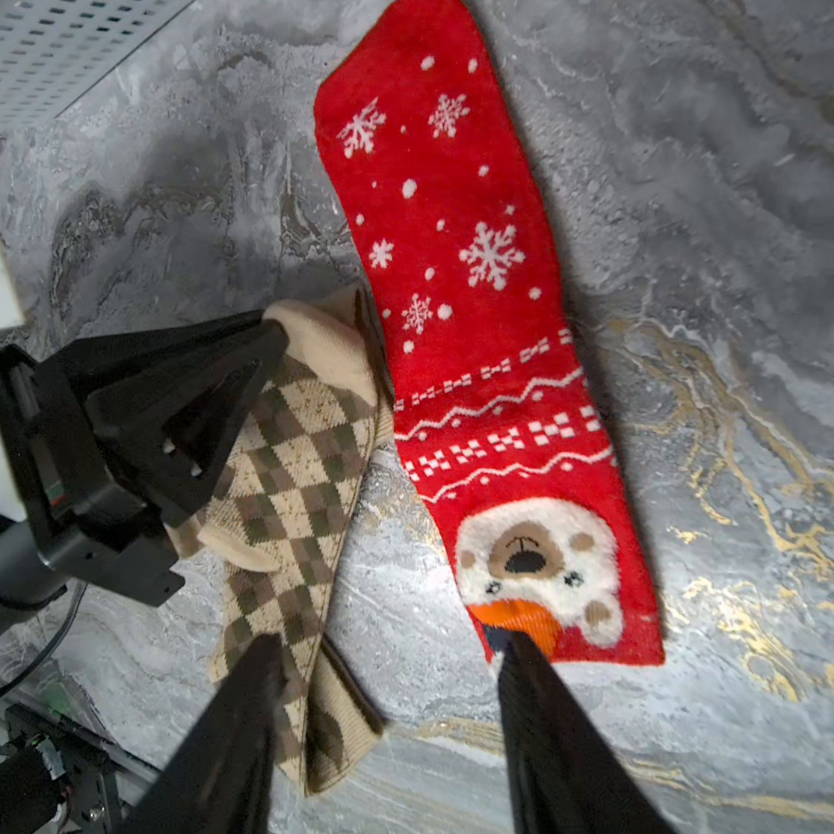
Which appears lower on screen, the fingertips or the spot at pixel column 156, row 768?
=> The spot at pixel column 156, row 768.
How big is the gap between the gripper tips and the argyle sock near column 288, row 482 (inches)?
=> 6.6 inches.
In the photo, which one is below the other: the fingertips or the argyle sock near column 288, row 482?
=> The fingertips.
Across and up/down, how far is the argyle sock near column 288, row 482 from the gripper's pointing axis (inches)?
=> Left 2.2 inches, then down 2.7 inches.
